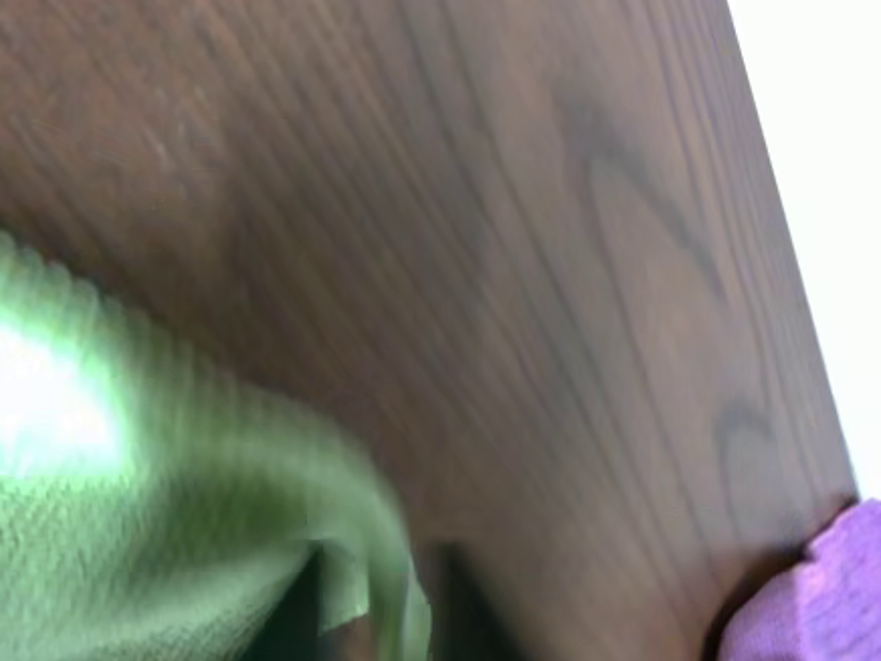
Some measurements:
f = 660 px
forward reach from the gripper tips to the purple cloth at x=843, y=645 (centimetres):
11.6
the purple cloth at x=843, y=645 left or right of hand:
right
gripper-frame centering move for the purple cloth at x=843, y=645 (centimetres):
right by 18.3 and down by 14.3
